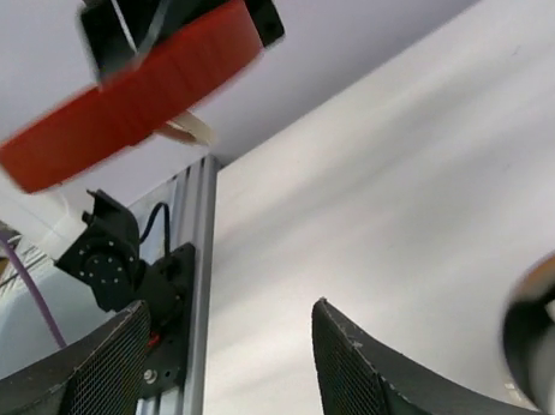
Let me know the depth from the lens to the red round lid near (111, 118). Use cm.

14.2 cm

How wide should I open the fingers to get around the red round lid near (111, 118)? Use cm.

2.0 cm

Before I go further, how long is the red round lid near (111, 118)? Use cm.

10.0 cm

